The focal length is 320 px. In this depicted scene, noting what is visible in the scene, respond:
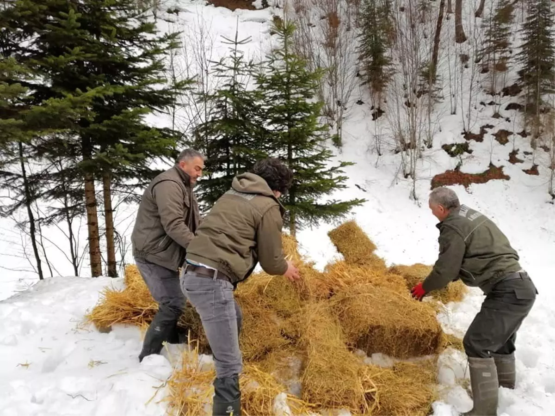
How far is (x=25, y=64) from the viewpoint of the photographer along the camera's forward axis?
467 centimetres

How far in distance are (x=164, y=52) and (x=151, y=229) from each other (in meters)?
4.11

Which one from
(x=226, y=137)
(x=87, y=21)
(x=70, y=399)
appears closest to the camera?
(x=70, y=399)

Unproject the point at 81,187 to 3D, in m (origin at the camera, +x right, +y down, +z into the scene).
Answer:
(-4.14, -0.42, 6.79)

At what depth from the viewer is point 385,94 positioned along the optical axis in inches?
701

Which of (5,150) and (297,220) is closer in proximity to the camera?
(5,150)

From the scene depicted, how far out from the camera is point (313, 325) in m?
3.18

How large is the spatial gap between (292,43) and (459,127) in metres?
13.0

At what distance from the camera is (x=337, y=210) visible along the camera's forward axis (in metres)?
6.87

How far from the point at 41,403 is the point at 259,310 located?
1.93m

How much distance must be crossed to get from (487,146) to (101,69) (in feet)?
53.1

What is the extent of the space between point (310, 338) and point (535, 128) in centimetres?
1706

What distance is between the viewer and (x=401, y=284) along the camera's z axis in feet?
13.5

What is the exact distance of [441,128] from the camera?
16.3 meters

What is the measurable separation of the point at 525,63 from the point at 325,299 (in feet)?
63.8

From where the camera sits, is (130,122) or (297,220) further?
(297,220)

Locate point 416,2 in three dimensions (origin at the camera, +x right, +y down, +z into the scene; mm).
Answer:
(9109, -13430, 21031)

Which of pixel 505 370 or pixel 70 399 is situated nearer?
pixel 70 399

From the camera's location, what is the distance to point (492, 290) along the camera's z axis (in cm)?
287

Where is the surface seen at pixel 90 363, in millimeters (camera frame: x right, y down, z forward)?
(-1679, 1396, 2889)

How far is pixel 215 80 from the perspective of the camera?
15.0 metres

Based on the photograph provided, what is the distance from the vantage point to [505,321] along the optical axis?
2734 mm

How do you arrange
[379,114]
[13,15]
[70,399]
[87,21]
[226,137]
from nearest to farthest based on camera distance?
[70,399] → [13,15] → [87,21] → [226,137] → [379,114]
